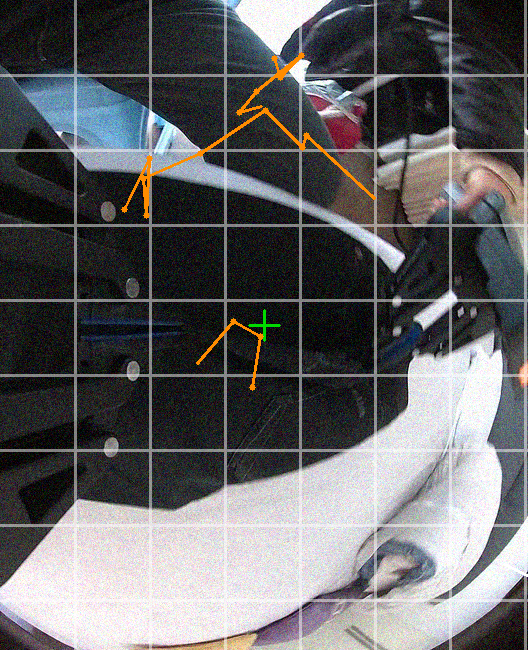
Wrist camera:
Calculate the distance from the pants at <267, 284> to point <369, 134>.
about 111.6 centimetres
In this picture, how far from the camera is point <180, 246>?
about 15.7 centimetres
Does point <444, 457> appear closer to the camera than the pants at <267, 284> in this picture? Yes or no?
no
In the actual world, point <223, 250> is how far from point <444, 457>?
about 83.2 centimetres
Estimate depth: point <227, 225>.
about 16.9 centimetres
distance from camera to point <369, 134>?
about 75.9 centimetres
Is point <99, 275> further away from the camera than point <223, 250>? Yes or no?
no
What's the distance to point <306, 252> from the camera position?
about 19.2 centimetres
